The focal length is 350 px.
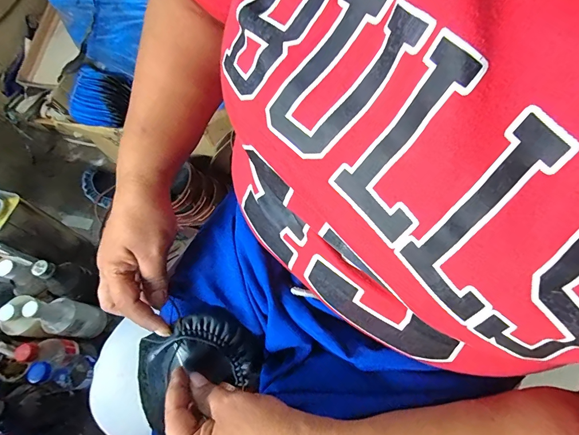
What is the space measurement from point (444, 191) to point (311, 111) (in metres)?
0.075

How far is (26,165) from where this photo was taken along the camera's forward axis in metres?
0.960

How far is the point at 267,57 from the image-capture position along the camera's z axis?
180 mm

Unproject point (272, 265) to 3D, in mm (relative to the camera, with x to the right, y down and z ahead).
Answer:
(-15, 42, 305)

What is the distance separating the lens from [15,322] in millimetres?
649

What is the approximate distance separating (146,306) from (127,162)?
126mm

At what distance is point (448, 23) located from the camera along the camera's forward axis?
12.7 centimetres

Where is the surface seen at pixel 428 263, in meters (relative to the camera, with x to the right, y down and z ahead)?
(0.065, 0.022, 0.159)

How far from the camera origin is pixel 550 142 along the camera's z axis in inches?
5.08

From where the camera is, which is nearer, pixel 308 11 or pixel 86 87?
pixel 308 11

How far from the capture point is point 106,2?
62.1cm

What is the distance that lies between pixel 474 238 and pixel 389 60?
0.084 m

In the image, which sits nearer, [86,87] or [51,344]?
[51,344]

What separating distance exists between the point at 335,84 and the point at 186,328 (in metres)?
0.242

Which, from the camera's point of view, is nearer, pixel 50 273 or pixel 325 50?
pixel 325 50

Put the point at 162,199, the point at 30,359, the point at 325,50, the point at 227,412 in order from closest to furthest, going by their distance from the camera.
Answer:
the point at 325,50
the point at 227,412
the point at 162,199
the point at 30,359

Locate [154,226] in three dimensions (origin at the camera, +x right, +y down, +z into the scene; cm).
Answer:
(-11.5, 0.7, 29.6)

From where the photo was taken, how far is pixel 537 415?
0.208 m

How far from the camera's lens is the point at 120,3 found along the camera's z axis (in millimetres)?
612

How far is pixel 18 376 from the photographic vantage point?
638 mm

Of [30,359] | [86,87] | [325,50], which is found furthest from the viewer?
[86,87]

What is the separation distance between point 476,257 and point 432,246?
0.060ft

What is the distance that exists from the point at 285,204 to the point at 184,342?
0.551ft
